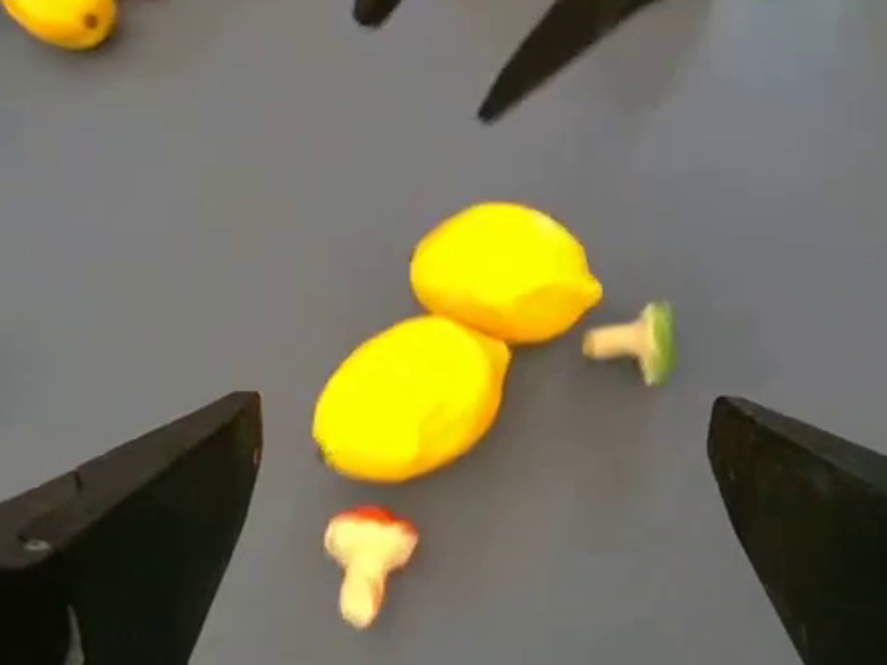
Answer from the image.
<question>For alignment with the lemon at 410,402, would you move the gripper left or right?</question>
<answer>I'm going with left.</answer>
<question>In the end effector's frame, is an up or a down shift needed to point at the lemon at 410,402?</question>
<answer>You'd move down.</answer>
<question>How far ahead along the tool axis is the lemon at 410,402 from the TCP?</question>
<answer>91 mm forward.</answer>
